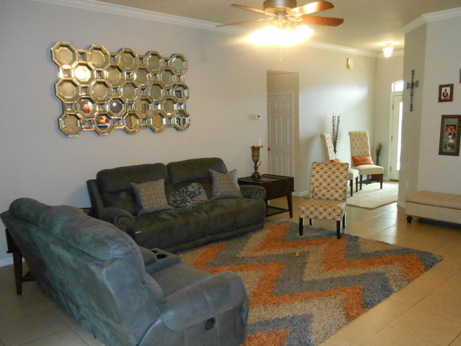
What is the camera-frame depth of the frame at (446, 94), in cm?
563.2
